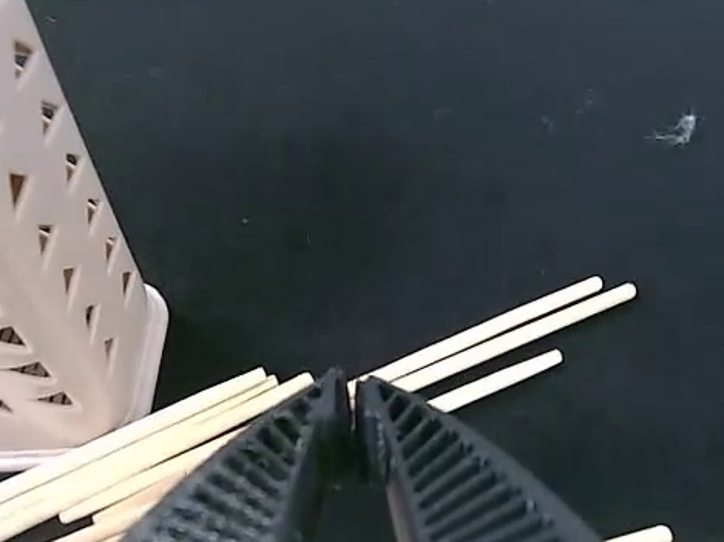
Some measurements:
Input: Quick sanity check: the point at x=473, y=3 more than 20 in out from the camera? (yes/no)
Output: No
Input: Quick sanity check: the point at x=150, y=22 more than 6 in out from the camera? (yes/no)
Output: Yes
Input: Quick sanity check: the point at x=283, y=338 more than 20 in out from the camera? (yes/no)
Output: No
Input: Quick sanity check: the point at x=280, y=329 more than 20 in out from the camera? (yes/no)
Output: No
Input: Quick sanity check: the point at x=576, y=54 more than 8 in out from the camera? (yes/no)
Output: Yes
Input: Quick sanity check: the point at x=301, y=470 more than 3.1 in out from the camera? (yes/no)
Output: Yes
